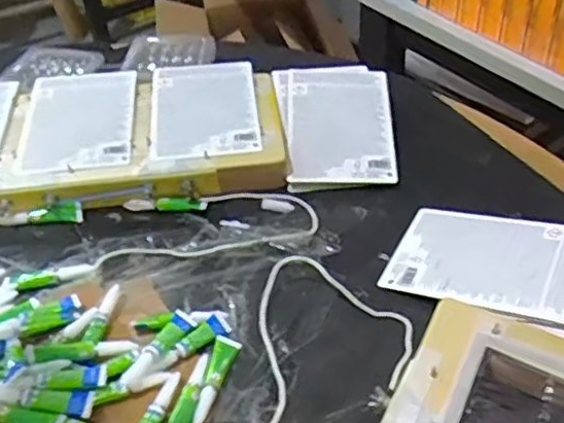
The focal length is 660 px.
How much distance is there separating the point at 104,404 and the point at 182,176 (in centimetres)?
24.9

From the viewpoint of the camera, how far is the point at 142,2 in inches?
99.82

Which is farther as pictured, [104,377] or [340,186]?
[340,186]

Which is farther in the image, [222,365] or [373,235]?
[373,235]

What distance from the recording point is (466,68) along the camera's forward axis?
93.4 cm

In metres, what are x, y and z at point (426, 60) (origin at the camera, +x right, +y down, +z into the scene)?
(0.222, -0.232, 1.008)

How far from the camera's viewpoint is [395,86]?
79.8 cm

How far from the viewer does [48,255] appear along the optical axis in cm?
65.5

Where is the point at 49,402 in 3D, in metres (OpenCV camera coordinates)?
(-0.170, 0.141, 0.500)

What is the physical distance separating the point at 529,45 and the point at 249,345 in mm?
537

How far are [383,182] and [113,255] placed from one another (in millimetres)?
279

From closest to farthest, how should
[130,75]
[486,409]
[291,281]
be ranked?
[486,409], [291,281], [130,75]

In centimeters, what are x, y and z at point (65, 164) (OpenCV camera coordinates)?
(-21.5, -4.7, 67.5)

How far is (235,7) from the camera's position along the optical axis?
1.766 metres

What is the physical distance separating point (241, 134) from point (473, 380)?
0.352 metres

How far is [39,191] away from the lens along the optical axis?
0.666 metres

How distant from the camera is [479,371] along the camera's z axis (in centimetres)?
49.9

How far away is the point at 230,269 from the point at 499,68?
0.489 m

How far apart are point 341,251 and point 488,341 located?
0.176 m

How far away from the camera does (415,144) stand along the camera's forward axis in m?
0.773

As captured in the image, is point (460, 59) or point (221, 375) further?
point (460, 59)

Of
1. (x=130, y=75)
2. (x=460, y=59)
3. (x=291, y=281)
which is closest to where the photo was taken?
(x=291, y=281)

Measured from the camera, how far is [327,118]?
73.6cm
